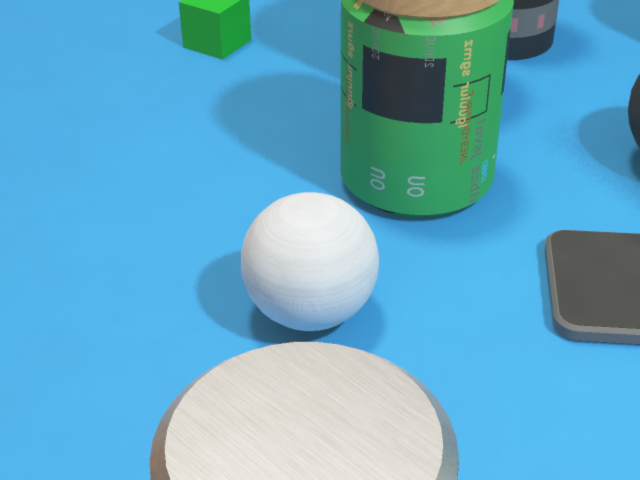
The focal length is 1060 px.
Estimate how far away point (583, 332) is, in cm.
43.2
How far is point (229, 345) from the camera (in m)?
0.436
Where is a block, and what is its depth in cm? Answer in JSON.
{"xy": [215, 26], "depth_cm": 62.0}
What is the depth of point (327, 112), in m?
0.583
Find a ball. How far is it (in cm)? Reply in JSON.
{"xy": [309, 261], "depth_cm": 40.6}
